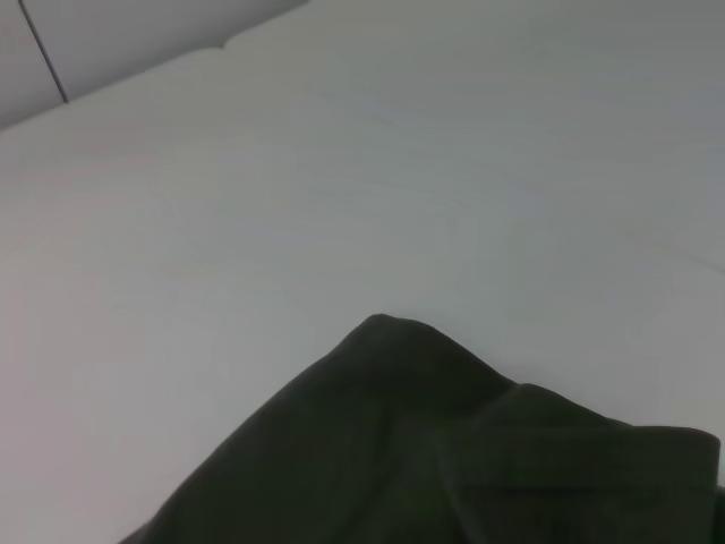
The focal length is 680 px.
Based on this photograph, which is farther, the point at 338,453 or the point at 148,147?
the point at 148,147

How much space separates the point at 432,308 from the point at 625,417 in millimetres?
113

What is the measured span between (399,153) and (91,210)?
22.8 centimetres

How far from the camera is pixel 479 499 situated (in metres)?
0.252

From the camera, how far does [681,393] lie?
306mm

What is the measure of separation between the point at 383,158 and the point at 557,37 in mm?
226

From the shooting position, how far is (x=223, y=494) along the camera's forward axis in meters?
0.268

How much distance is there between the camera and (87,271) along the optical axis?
0.444 meters

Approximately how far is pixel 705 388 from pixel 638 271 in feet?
0.268

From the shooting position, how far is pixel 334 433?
281 millimetres

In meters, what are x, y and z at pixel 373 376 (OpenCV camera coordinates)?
(0.002, 0.045, 0.301)

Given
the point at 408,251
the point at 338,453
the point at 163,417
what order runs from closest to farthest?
the point at 338,453 < the point at 163,417 < the point at 408,251

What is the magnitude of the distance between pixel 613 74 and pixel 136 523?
46.2 centimetres

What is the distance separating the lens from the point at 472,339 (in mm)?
347

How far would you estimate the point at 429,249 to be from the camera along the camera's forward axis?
1.343ft

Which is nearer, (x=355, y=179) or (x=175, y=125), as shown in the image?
(x=355, y=179)

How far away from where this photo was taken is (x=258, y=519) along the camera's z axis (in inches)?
10.15

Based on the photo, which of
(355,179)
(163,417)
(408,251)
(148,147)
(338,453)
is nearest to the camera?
(338,453)

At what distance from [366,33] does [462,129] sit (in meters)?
0.228

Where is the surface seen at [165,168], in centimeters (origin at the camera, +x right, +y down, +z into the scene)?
(-15.7, -8.3, 53.6)

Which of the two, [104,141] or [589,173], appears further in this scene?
[104,141]

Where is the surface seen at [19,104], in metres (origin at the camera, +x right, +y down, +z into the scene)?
(-0.331, -0.162, 0.659)

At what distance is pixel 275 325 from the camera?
14.91 inches
